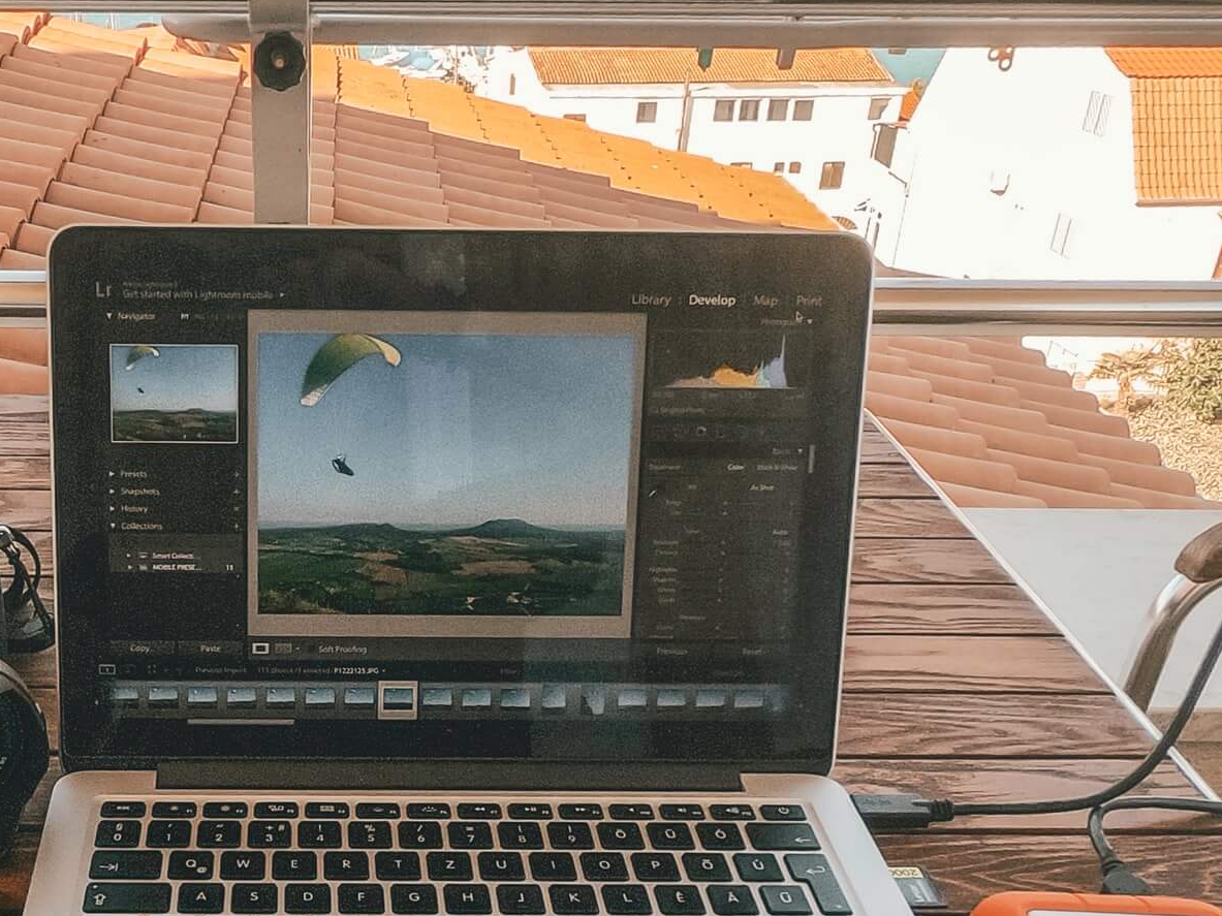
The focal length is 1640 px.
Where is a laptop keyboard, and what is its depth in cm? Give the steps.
Location: (466, 899)
Edge pixels: (85, 891), (846, 907)
Apparent size = sqrt((846 - 85)**2 + (907 - 891)**2) = 761 px
True size ~ 25.4 cm
Depth = focal length * true size / apparent size = 1640 * 25.4 / 761 = 54.7 cm
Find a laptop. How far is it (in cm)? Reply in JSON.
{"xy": [500, 727], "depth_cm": 60.4}
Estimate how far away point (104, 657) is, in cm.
59.5
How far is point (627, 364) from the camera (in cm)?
58.6
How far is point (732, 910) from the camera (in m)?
0.547
